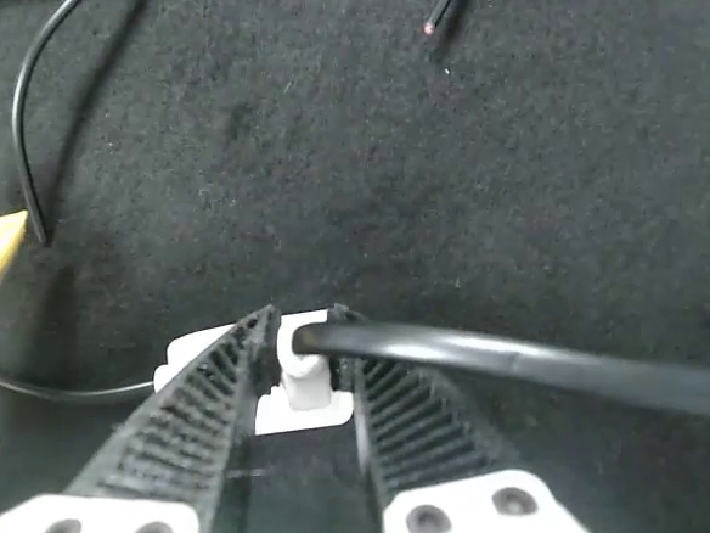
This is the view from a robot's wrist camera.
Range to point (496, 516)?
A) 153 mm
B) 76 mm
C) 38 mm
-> B)
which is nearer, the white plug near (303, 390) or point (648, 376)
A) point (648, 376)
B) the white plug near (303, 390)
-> A)
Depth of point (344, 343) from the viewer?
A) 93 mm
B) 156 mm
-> A)
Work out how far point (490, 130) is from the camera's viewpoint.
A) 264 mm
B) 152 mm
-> B)
